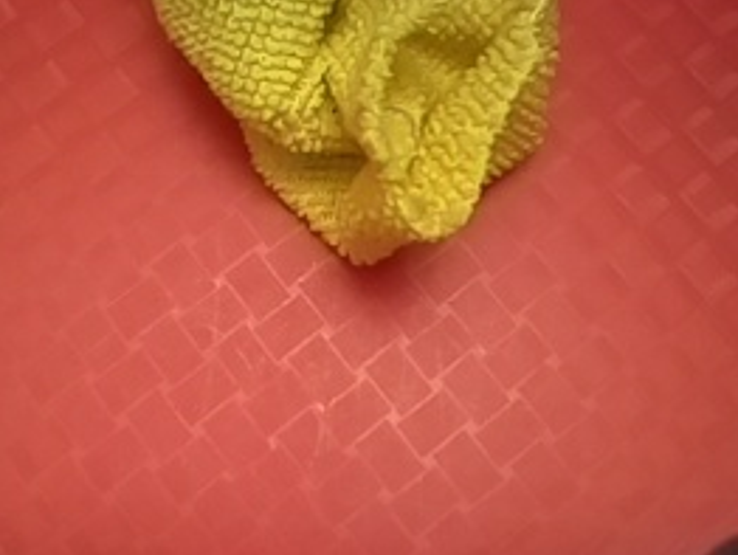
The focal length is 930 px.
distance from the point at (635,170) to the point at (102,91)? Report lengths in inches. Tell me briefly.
Around 3.4 inches, point to point.
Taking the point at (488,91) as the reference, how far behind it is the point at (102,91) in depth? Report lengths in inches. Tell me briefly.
By about 1.2 inches.
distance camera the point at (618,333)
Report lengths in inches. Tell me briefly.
Its depth is about 5.8 inches.
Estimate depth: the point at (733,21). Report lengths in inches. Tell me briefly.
The camera is 6.3 inches from the point at (733,21).
